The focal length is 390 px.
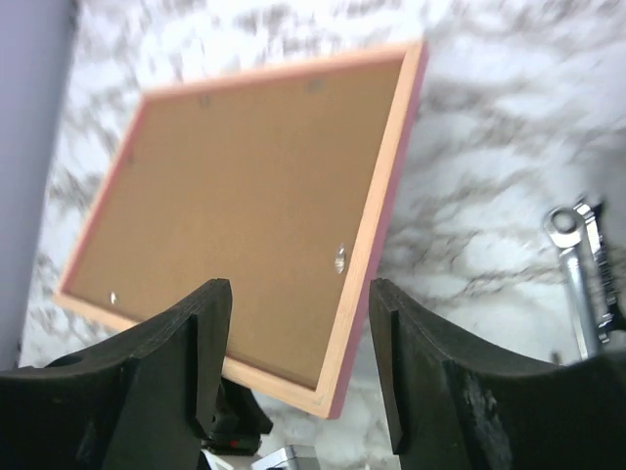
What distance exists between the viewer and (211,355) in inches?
4.62

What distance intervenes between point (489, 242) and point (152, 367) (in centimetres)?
39.9

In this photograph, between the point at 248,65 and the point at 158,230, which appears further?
the point at 248,65

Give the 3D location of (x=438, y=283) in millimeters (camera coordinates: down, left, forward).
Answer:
(51, -136, 424)

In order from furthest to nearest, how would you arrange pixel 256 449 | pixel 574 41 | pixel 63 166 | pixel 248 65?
pixel 63 166 > pixel 248 65 > pixel 574 41 > pixel 256 449

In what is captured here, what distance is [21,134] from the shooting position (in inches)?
26.13

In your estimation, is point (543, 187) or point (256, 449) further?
point (543, 187)

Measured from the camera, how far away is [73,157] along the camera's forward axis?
65.3cm

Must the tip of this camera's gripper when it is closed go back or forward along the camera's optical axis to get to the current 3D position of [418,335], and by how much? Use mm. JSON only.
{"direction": "back", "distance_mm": 62}

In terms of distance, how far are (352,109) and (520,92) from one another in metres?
0.193

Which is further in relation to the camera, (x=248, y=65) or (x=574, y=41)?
(x=248, y=65)

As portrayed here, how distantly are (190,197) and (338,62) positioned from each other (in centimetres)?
22.5

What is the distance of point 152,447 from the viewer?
0.078 meters

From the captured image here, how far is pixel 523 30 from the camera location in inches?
16.34

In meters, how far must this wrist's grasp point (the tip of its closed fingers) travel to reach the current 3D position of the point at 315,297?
0.172

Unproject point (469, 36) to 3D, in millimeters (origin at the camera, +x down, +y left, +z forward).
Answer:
(-229, -177, 435)

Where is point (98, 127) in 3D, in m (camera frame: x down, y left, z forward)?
(-0.183, 0.364, 0.638)

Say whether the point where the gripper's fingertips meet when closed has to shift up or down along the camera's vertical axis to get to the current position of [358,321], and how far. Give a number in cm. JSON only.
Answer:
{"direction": "down", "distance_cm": 4.4}

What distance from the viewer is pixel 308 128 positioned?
1.296 feet

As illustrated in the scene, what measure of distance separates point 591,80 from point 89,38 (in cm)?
75.8

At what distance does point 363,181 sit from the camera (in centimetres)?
33.5

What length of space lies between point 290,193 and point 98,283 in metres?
0.284

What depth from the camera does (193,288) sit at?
0.398 metres

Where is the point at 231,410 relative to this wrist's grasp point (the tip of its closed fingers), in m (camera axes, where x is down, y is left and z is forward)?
(0.116, 0.060, 0.150)

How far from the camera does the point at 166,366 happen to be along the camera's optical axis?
0.083 meters

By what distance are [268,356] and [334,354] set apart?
0.067 metres

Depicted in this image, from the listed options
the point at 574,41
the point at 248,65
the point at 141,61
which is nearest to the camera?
the point at 574,41
